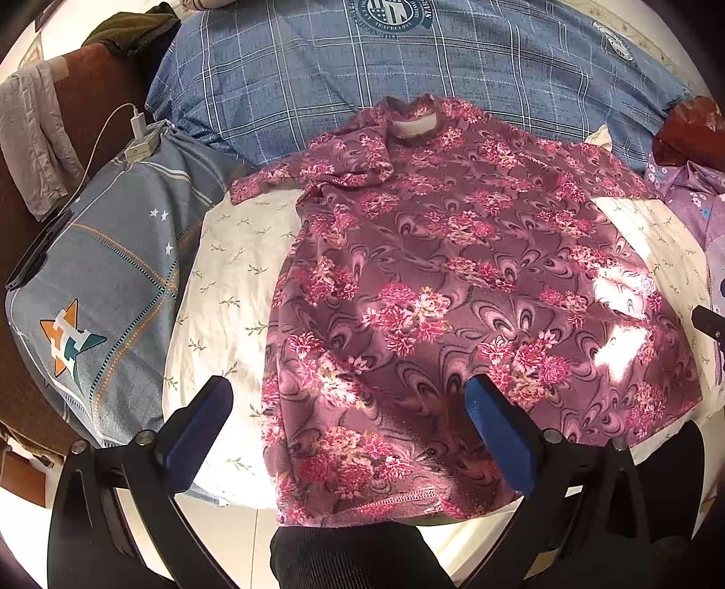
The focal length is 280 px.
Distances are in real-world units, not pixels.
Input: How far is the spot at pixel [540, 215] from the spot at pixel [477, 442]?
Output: 9.7in
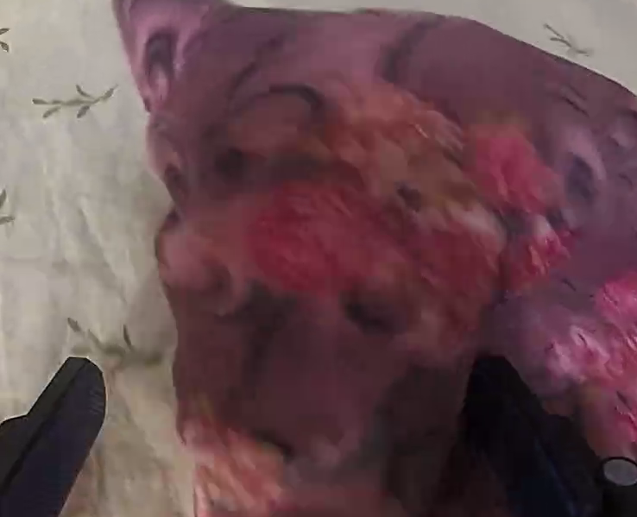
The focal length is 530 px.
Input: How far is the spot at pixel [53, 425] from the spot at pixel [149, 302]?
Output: 1.9in
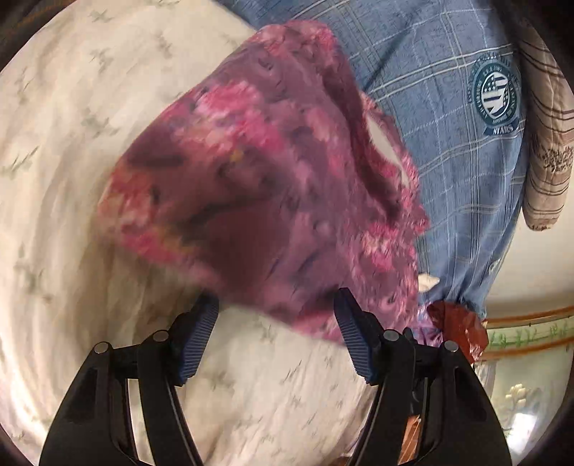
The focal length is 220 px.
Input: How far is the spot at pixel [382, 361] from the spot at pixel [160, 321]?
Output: 4.0in
